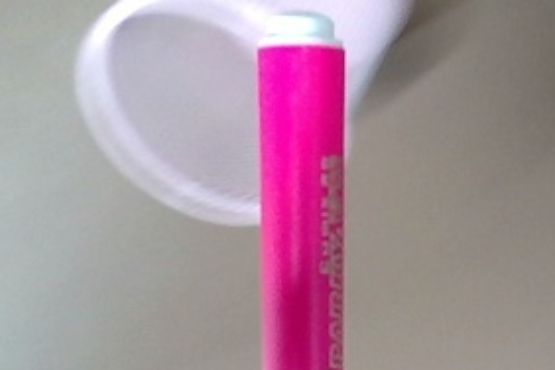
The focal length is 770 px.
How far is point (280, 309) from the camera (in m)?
0.13
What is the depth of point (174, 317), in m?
0.52
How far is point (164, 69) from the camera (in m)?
0.27
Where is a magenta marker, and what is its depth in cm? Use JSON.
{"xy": [298, 56], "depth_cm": 12.1}
